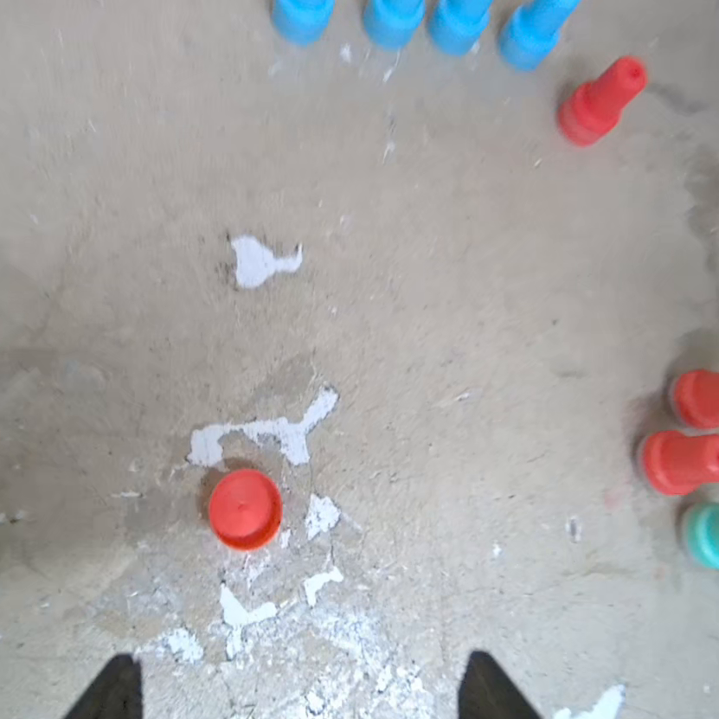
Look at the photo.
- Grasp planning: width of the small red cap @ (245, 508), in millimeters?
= 27
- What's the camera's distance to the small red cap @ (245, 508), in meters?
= 0.212
